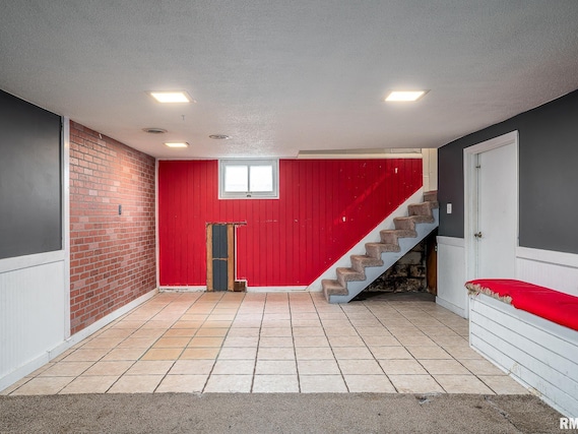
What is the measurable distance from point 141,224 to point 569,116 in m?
5.67

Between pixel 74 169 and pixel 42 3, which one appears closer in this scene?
pixel 42 3

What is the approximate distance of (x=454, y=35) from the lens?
2.19m

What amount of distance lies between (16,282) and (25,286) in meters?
0.12

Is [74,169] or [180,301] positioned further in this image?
[180,301]

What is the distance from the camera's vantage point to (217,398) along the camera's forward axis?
8.98 feet

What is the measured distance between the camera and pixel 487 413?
8.33 ft

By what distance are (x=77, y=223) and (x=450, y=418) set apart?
4.01m

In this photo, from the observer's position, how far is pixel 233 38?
219cm

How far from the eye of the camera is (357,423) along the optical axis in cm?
242

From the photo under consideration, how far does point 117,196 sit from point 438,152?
16.0ft

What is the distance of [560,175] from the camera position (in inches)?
133

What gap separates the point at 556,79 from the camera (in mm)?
2946

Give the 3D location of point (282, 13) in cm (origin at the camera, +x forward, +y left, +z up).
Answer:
(193, 3, 105)

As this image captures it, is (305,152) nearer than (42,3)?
No

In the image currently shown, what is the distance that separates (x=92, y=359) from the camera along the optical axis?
3546mm

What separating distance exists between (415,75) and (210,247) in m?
4.91

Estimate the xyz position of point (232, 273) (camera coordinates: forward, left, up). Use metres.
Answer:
(6.81, 1.04, -1.04)

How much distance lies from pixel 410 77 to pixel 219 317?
3770 mm

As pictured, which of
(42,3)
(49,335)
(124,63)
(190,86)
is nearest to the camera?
(42,3)

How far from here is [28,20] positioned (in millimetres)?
1969

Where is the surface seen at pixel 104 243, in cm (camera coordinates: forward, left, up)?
(473, 237, -34)

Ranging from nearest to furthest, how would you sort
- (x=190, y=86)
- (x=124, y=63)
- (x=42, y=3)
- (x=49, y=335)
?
(x=42, y=3)
(x=124, y=63)
(x=190, y=86)
(x=49, y=335)
